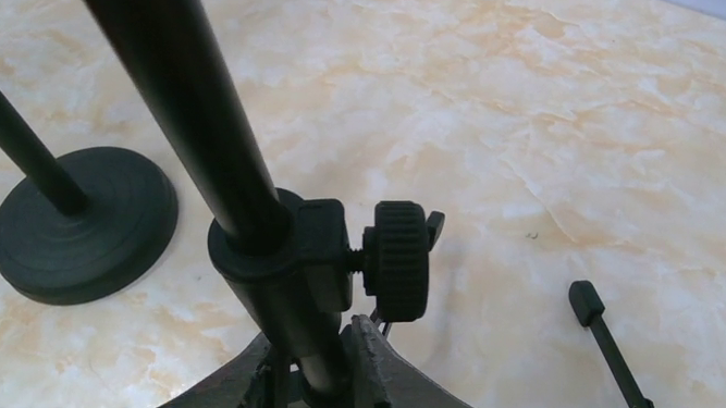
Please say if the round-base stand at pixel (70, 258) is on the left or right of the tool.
Left.
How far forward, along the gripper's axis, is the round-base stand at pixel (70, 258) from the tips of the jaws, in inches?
3.6 inches.
